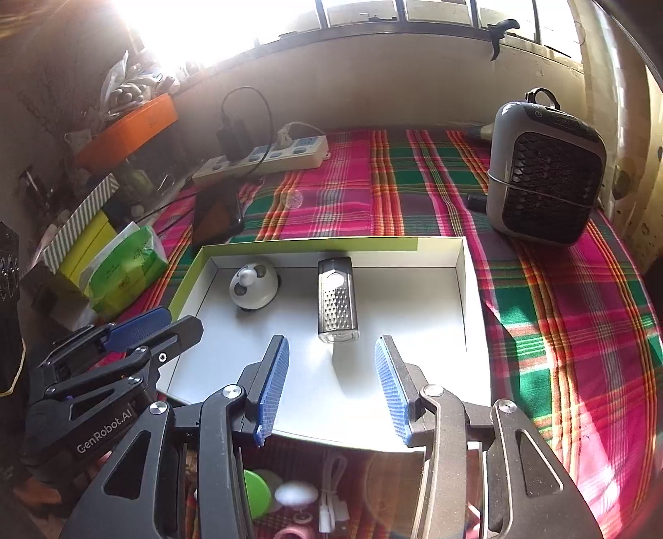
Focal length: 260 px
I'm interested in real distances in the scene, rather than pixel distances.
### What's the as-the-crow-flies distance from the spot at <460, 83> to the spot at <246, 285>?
The distance is about 48.6 centimeters.

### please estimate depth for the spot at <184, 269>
The depth is 27.4 centimeters.

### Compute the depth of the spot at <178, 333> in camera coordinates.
13.0 centimeters from the camera.

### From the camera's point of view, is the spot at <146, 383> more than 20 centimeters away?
No.

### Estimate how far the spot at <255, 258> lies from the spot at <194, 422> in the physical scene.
That's roughly 18.2 centimeters.

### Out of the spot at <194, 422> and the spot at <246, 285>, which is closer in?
The spot at <194, 422> is nearer the lens.

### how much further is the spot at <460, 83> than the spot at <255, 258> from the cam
Around 8.3 centimeters deeper.

